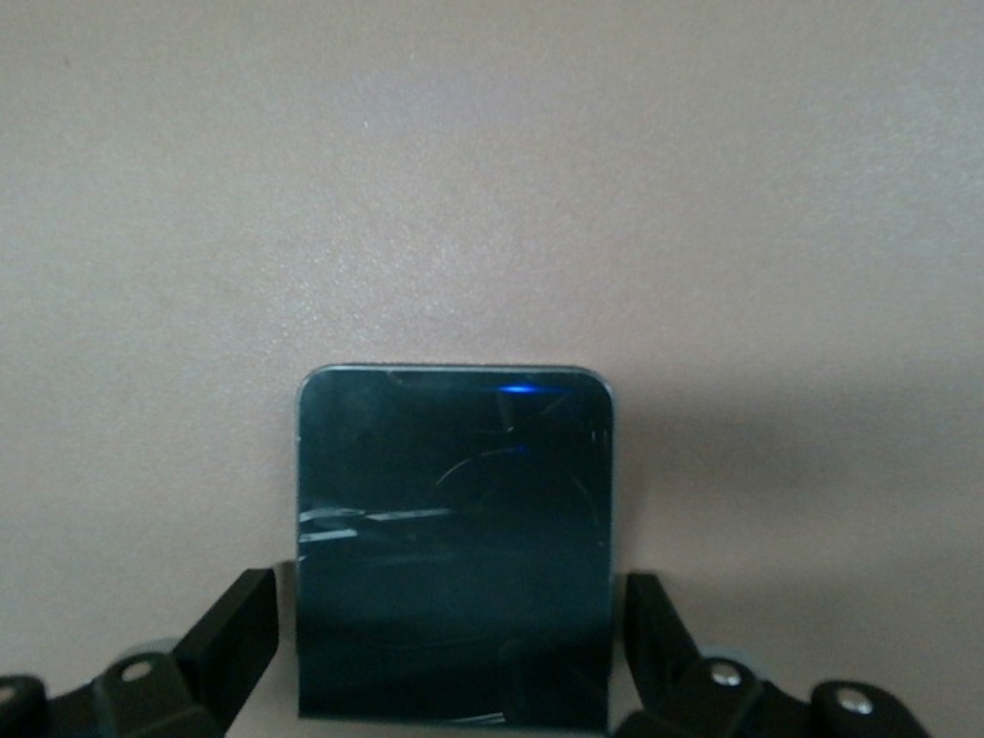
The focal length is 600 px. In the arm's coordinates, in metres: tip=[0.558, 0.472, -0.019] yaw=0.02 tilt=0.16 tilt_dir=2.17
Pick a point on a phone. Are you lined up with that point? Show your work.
Phone: pixel (452, 531)
Where the gripper would land: (456, 587)
Offset right in the picture ≈ 0.003 m
Offset up in the picture ≈ 0.024 m
Picture right, in the arm's axes = (cos(yaw), sin(yaw)) = (cos(0.02), sin(0.02)) = (1.000, 0.020)
Picture up, in the arm's axes = (-sin(yaw), cos(yaw)) = (-0.020, 1.000)
Move = offset right × picture right + offset up × picture up = 0.003 × (1.000, 0.020) + 0.024 × (-0.020, 1.000) = (0.003, 0.024) m
Target = tip + move = (0.558, 0.472) + (0.003, 0.024) = (0.561, 0.496) m
Length of the move = √(0.003² + 0.024²) = 0.024 m
Lined up (within 0.02 m)? 0.024 ≥ 0.02, so no
